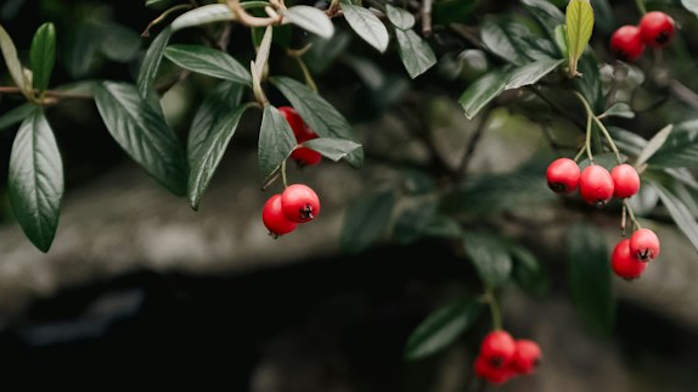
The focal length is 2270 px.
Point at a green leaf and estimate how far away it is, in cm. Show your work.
Pixel: (35, 179)
Opposite edges: (32, 108), (41, 251)
Size in pixels = √((41 − 32)² + (251 − 108)²) = 143 px
True size ≈ 3.5 cm
Depth = focal length × true size / size in pixels = 2270 × 3.5 / 143 = 55.6 cm
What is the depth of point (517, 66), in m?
0.577
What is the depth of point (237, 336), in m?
0.743
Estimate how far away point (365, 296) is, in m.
0.720
